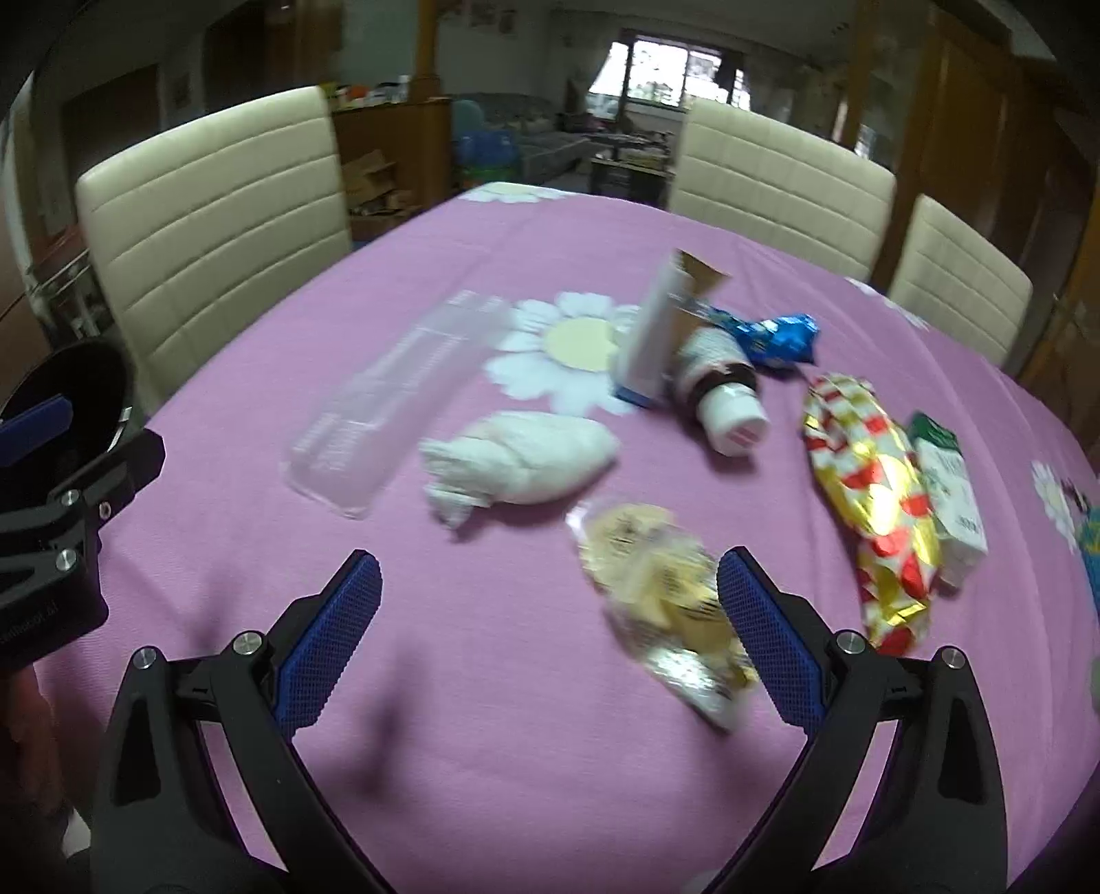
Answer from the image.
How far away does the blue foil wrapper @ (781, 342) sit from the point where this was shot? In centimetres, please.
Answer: 24.8 centimetres.
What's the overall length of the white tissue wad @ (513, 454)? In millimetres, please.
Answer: Approximately 84 millimetres.
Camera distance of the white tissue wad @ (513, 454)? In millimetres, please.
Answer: Depth: 166 millimetres.
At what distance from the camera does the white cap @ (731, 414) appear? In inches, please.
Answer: 7.4 inches from the camera.
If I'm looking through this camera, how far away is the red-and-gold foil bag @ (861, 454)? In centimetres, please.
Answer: Around 17.6 centimetres.
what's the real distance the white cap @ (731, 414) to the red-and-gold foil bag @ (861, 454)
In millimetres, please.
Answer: About 78 millimetres apart.
